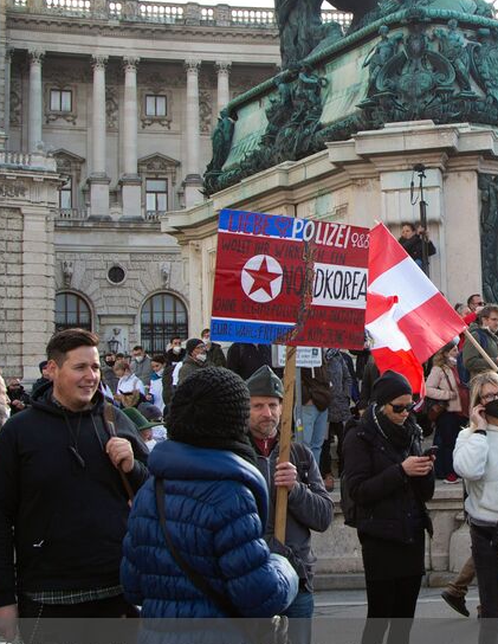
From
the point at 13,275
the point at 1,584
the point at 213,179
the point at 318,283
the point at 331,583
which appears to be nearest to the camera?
the point at 1,584

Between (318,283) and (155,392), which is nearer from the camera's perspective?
(318,283)

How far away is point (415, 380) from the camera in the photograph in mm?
8492

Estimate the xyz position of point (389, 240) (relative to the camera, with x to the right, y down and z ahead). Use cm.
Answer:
(95, -55, 817)

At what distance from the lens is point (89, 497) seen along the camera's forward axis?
182 inches

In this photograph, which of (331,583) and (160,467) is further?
(331,583)

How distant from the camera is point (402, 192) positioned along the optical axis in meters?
10.9

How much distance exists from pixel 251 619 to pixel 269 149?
9.72 meters

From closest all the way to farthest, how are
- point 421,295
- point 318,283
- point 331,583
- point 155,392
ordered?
point 318,283 < point 421,295 < point 331,583 < point 155,392

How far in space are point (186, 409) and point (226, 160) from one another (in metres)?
11.0

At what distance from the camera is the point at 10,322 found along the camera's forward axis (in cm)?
4125

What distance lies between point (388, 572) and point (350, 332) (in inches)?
50.4

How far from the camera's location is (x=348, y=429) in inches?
243

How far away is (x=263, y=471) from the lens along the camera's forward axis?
202 inches

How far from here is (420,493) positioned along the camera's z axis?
5823 mm

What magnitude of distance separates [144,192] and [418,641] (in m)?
52.9

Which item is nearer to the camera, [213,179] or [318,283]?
[318,283]

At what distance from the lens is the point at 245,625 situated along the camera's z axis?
11.8 ft

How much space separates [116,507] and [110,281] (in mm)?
49574

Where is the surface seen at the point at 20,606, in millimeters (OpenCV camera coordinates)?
(-865, 1076, 4628)

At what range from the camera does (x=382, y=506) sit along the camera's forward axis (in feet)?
18.8

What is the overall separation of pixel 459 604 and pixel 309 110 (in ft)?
21.2

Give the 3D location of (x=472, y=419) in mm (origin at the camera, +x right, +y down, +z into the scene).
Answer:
(1179, 513, 6417)
